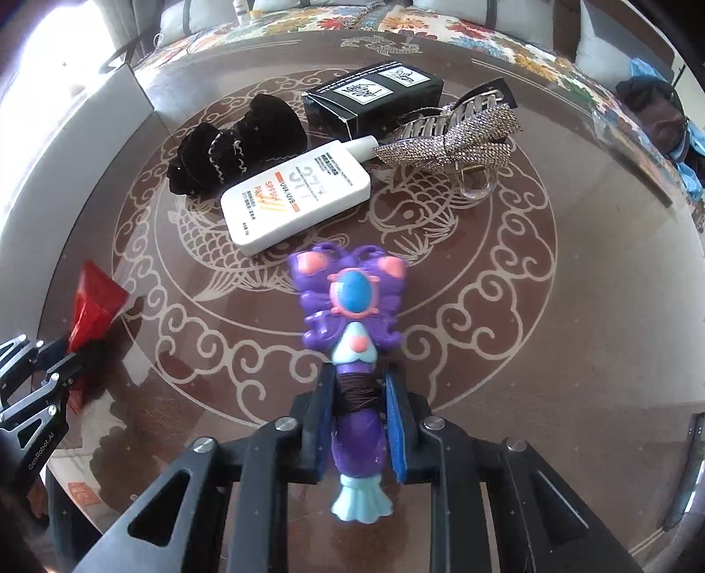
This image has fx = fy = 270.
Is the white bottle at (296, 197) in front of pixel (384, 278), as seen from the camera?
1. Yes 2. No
2.
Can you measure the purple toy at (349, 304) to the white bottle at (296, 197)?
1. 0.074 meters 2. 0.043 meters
1.
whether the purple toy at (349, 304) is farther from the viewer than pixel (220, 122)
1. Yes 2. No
2.
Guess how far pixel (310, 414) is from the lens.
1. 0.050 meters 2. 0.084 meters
2.
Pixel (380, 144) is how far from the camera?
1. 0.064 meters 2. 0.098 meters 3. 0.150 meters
3.
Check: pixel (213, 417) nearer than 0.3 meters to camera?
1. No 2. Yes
2.
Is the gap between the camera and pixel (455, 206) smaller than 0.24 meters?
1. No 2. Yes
2.
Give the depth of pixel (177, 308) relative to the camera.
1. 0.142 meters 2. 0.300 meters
1.
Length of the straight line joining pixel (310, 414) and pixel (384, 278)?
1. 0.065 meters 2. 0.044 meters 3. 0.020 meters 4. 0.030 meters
1.
